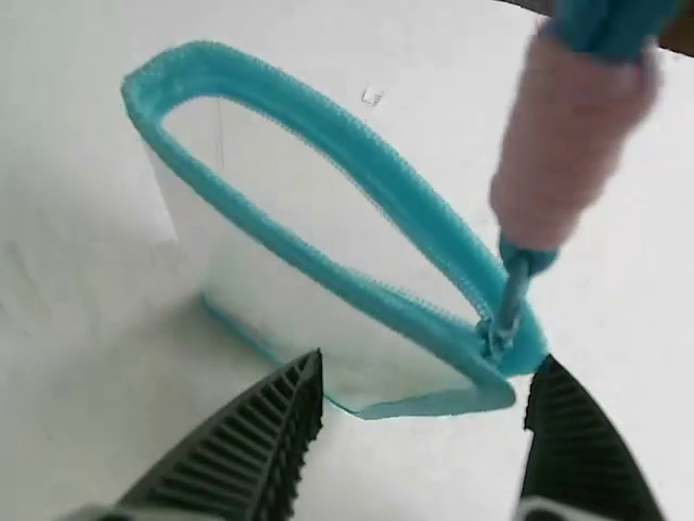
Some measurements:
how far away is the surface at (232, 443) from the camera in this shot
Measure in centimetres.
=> Its depth is about 9.6 cm.
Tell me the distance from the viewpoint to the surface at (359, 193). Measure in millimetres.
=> It's roughly 372 mm from the lens.
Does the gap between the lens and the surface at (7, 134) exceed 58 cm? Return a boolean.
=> false
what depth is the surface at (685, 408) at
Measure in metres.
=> Its depth is about 0.407 m.
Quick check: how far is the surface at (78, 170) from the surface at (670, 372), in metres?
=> Best guess: 0.478 m.
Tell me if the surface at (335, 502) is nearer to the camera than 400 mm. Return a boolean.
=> true
